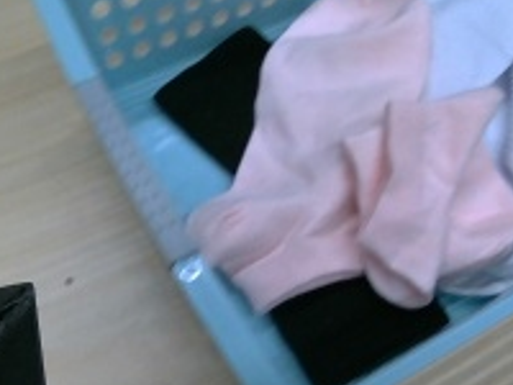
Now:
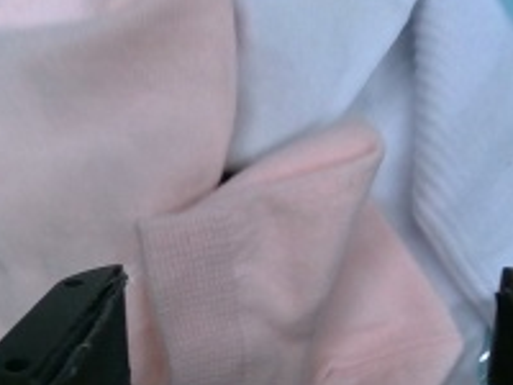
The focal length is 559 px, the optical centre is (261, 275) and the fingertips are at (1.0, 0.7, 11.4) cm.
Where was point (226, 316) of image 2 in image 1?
[417, 160]
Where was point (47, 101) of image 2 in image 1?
[327, 66]
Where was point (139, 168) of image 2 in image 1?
[373, 98]
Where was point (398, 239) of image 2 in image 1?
[497, 174]
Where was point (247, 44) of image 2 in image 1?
[432, 56]
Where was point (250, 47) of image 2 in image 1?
[433, 57]
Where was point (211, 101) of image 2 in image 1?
[414, 73]
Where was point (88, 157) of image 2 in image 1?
[346, 92]
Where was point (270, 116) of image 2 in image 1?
[439, 89]
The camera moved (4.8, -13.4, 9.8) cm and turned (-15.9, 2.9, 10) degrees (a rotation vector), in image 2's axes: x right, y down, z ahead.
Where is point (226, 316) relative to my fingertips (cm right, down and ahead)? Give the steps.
Same point in image 1: (417, 160)
Lens distortion: small
Without the rotation = (417, 160) rotated by (15.9, -2.9, -10) degrees = (363, -40)
Shift in y = -40 - 316 = -356 px
Pixels from centre = -40 - 275 = -315 px
Depth = (focal length · move down - pixels from centre · move ahead) / shift = (559 · (-13.4) - (-315) · 9.8) / (-356) = (-7490.6 - (-3087)) / (-356) = -4403.6 / (-356) = 12.4 cm
Right of the camera = (x - centre x) · depth / focal length = (226 - 261) · 12.4 / 559 = -0.8 cm
Down from the camera = (y - centre y) · depth / focal length = (316 - 275) · 12.4 / 559 = 0.9 cm
Offset = (right, down, depth) - fingertips = (-0.8, 0.9, 12.4) - (1.0, 0.7, 11.4) = (-1.8, 0.2, 1.0) cm
Would closing now pinch that exact spot? maybe
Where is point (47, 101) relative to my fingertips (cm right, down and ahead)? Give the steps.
Same point in image 1: (327, 66)
Lens distortion: small
Without the rotation = (327, 66) rotated by (15.9, -2.9, -10) degrees = (249, -143)
Shift in y = -143 - 101 = -244 px
Pixels from centre = -143 - 275 = -418 px
Depth = (focal length · move down - pixels from centre · move ahead) / shift = (559 · (-13.4) - (-418) · 9.8) / (-244) = (-7490.6 - (-4096.4)) / (-244) = -3394.2 / (-244) = 13.9 cm
Right of the camera = (x - centre x) · depth / focal length = (47 - 261) · 13.9 / 559 = -5.3 cm
Down from the camera = (y - centre y) · depth / focal length = (101 - 275) · 13.9 / 559 = -4.3 cm
Offset = (right, down, depth) - fingertips = (-5.3, -4.3, 13.9) - (1.0, 0.7, 11.4) = (-6.3, -5.0, 2.5) cm
Would closing now pinch that exact spot? no
